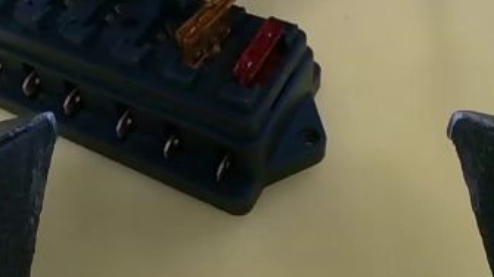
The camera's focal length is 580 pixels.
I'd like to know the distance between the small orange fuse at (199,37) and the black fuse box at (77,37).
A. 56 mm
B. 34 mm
B

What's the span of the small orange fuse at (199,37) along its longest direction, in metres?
0.017 m.

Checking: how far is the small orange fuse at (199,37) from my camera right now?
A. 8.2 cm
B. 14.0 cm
B

